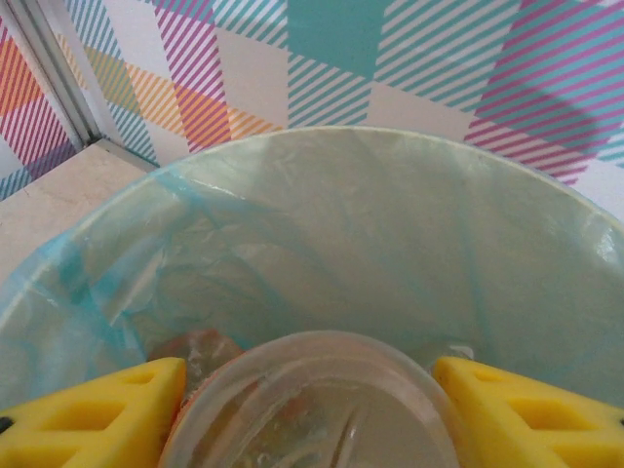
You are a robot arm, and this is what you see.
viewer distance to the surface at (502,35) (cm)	24.8
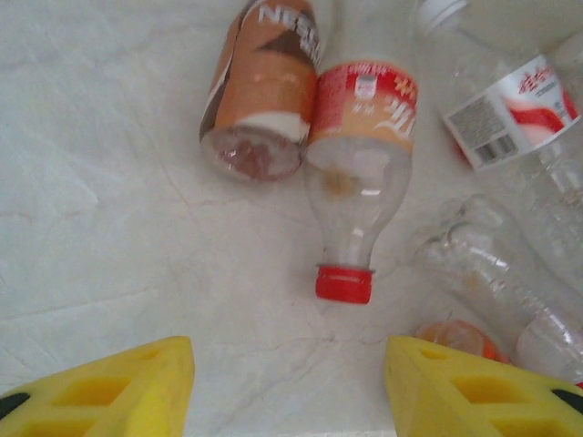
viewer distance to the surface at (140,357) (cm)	7.7
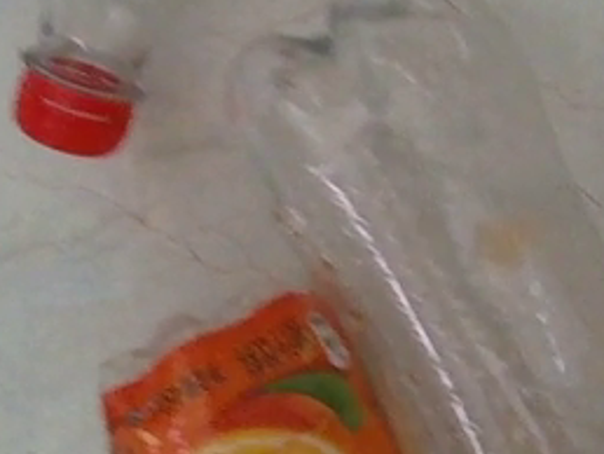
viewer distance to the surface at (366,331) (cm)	18.1
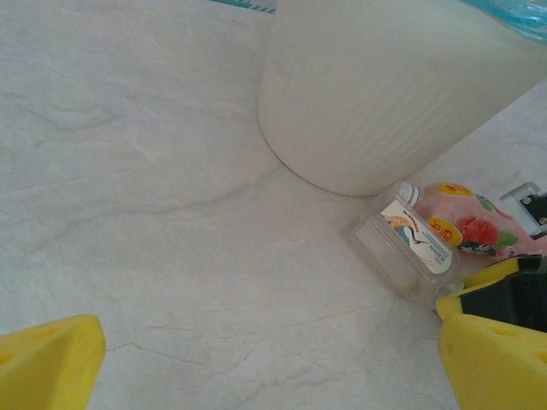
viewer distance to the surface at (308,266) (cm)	33.3
